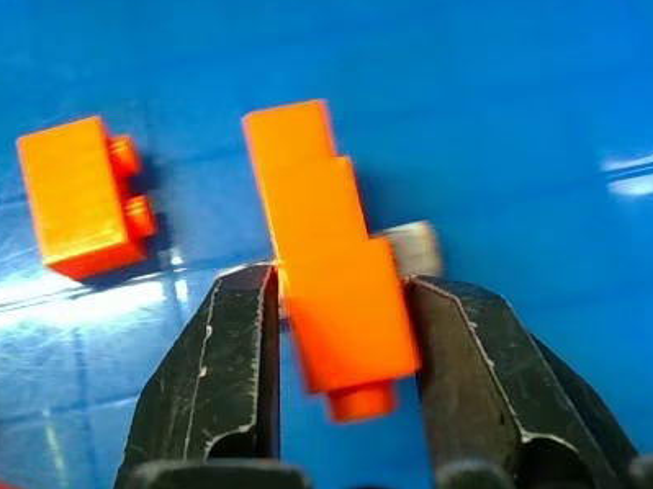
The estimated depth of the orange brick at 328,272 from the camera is 4.1 in.
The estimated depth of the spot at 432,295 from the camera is 4.1 in.
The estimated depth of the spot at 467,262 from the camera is 5.7 in.
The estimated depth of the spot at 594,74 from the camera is 6.3 in.
